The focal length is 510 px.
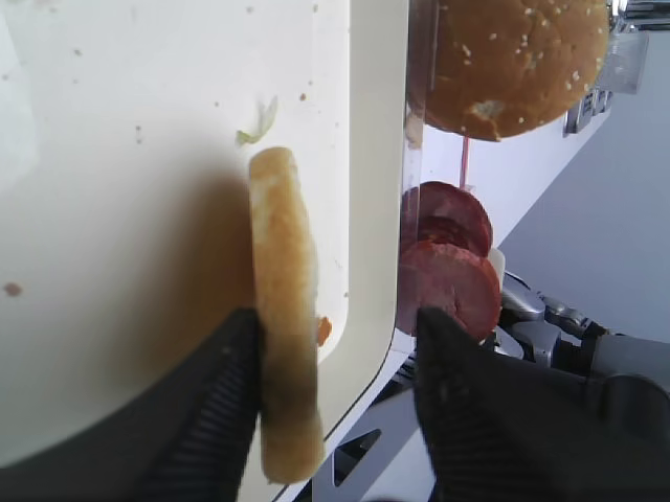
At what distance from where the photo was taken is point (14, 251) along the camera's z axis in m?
0.118

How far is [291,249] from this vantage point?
119mm

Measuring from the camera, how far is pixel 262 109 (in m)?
0.182

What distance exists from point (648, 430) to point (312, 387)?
1.238 ft

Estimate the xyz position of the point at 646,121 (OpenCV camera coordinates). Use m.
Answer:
(0.790, -0.266, 1.318)

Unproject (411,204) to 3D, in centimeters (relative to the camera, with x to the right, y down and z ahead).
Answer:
(3.8, -1.1, 25.5)

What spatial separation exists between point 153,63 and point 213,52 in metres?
0.023

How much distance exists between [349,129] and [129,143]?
0.120 meters

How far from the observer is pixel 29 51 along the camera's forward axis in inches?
4.43

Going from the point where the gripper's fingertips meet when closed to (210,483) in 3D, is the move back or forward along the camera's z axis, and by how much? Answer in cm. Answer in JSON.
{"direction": "back", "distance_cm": 4.4}

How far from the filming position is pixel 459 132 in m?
0.249

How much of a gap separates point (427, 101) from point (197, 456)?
0.207m

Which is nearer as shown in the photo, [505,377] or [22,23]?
[505,377]

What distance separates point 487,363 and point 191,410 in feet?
0.163

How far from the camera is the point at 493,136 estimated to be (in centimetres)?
24.2

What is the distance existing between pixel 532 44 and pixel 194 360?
19.4 centimetres

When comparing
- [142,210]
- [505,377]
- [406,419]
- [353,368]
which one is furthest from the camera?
[406,419]

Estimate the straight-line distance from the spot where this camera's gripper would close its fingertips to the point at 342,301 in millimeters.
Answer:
147

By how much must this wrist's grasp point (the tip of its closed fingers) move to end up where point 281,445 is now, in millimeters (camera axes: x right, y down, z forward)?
(-14, 23, -2)

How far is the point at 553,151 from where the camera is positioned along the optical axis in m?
0.781

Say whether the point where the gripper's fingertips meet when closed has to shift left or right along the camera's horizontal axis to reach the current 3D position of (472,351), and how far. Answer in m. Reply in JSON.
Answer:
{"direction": "right", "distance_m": 0.024}

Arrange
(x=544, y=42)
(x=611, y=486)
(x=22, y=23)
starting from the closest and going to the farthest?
(x=611, y=486), (x=22, y=23), (x=544, y=42)

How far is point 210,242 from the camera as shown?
172 millimetres

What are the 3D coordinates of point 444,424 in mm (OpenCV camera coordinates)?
(20, 37, 96)

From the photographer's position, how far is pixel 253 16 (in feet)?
0.558

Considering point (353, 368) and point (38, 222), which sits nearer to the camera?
point (38, 222)

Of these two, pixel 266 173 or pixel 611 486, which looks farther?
pixel 266 173
